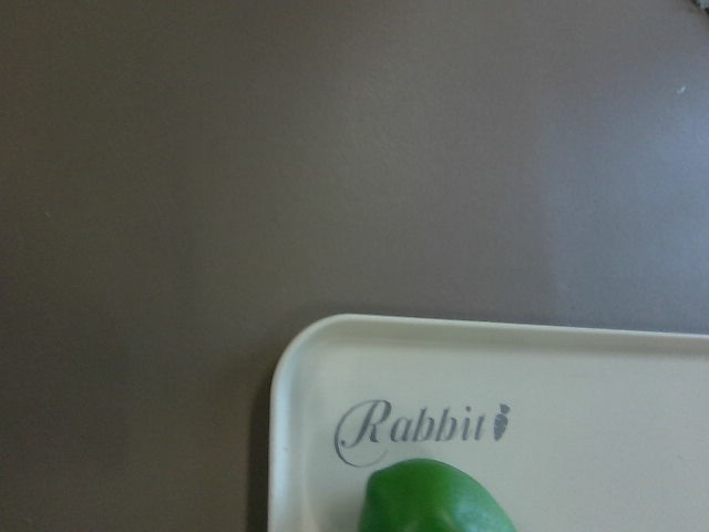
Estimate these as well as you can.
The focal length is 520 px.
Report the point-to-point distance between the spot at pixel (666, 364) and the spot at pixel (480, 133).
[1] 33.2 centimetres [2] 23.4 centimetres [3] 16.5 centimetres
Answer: [3]
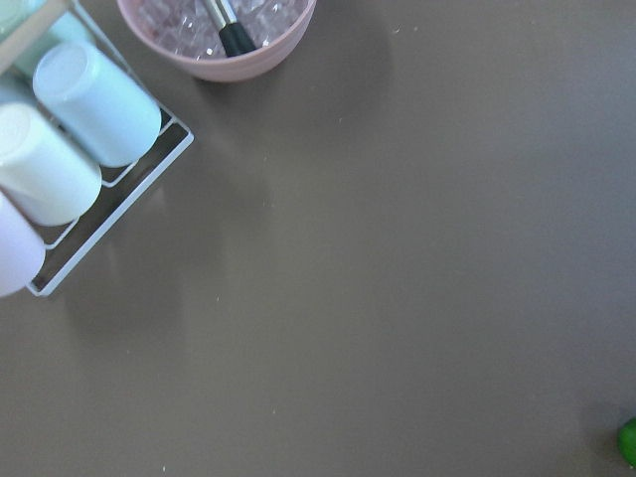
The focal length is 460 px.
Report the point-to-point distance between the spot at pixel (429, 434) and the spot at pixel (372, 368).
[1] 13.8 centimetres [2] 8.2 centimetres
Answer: [2]
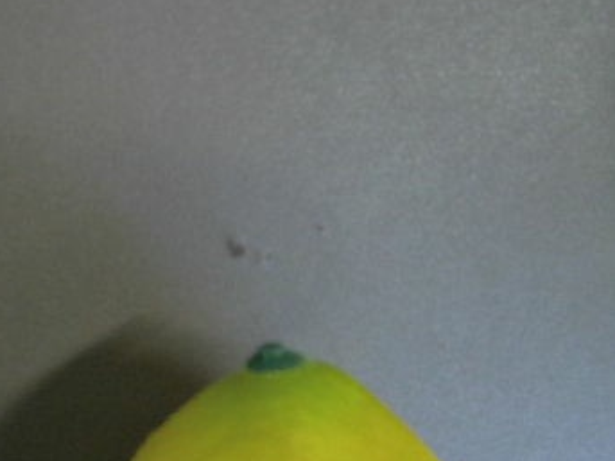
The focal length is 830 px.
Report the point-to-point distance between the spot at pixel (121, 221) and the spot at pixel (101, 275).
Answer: 1.0 centimetres
